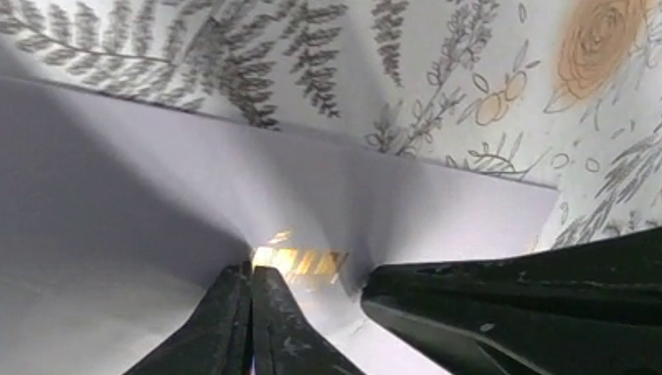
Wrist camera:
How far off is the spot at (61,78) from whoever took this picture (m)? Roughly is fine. It's 0.10 m away.
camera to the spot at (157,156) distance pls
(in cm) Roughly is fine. I'd say 12 cm.
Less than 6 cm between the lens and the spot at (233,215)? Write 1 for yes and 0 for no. 0
